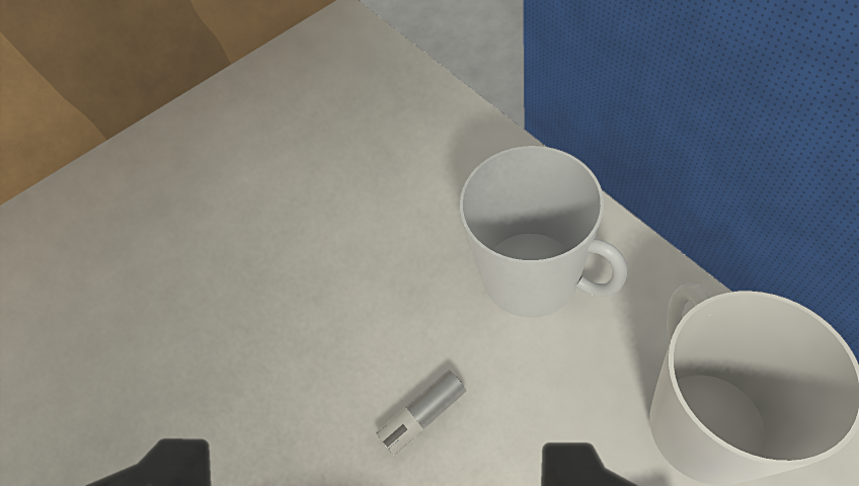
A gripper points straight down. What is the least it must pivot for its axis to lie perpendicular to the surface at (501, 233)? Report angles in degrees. 85
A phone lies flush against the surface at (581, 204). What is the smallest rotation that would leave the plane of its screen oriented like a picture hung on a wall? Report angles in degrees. 5
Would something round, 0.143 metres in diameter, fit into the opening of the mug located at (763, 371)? No
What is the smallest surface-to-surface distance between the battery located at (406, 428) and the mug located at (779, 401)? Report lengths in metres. 0.129
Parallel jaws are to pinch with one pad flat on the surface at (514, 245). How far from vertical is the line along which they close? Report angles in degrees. 0
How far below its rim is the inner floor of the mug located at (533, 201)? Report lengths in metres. 0.103
